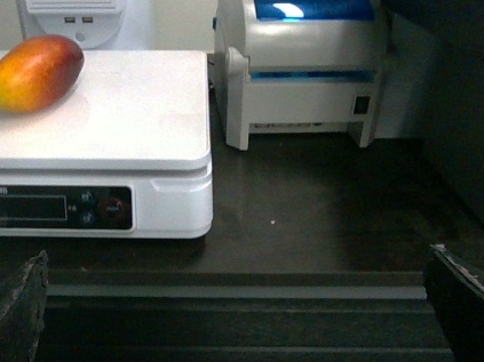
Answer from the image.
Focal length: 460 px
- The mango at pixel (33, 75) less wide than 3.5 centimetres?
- no
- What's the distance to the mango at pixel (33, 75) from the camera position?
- 393 millimetres from the camera.
